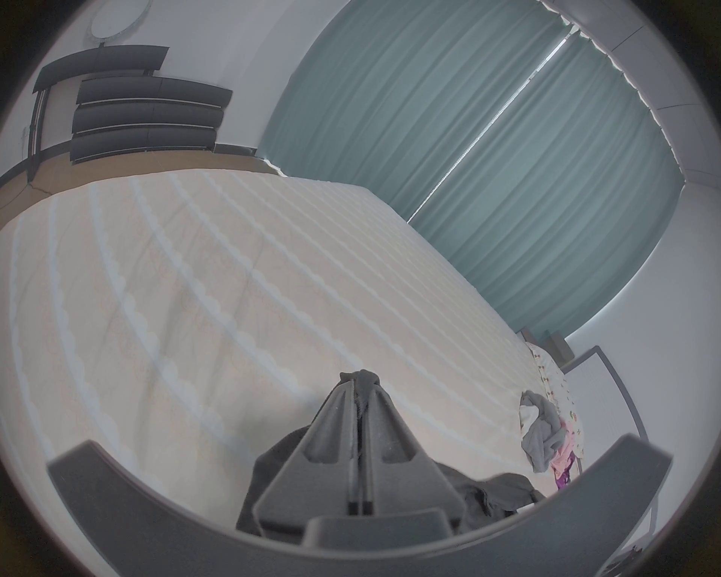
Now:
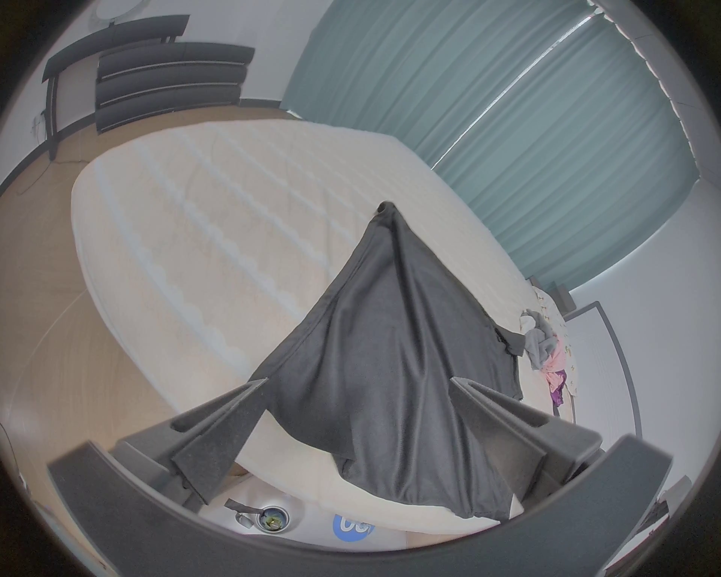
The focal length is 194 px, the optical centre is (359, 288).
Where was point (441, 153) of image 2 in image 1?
[420, 201]
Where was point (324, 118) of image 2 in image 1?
[300, 166]
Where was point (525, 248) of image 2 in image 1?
[515, 299]
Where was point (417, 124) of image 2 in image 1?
[394, 171]
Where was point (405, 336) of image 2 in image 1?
out of view
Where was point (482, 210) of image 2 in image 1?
[467, 262]
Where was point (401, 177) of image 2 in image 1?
[360, 236]
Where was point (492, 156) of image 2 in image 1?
[475, 202]
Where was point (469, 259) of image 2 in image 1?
[453, 351]
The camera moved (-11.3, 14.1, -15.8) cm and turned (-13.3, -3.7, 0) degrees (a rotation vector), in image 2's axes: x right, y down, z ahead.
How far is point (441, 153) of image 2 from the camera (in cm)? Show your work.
Same point in image 1: (420, 201)
Lens distortion: too large to triangulate
Depth: about 121.7 cm
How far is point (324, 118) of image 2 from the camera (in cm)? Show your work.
Same point in image 1: (300, 166)
Lens distortion: too large to triangulate
Depth: about 140.5 cm
